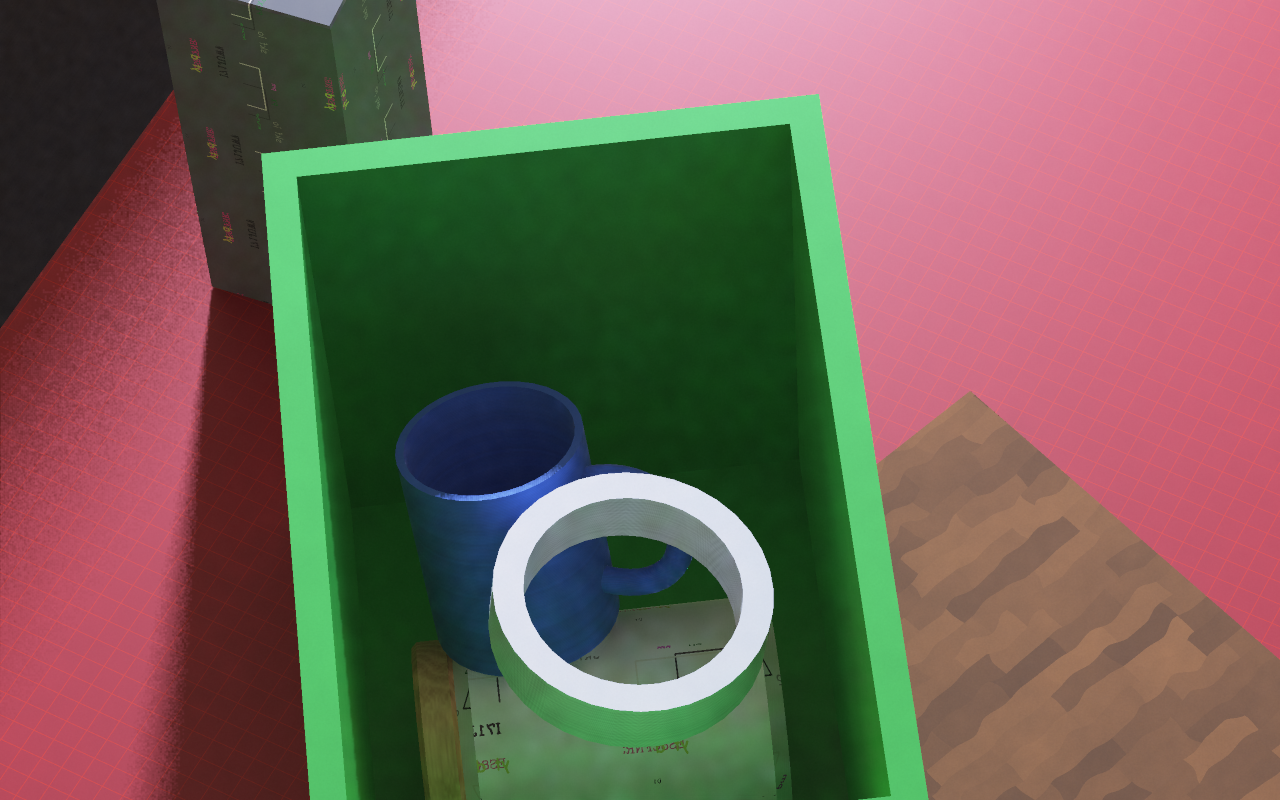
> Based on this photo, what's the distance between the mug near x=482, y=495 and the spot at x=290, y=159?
0.14 metres.
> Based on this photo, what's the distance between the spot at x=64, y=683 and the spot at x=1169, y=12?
0.54 metres.
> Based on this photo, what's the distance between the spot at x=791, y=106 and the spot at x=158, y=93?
0.78 metres.
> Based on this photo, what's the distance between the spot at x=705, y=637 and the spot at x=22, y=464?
0.32 metres.
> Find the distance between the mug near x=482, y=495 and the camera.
1.76 metres.
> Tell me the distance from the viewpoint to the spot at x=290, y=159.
1.79 metres.
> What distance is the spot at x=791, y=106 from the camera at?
1.79 metres.
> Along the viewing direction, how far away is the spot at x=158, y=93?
2.52 metres.
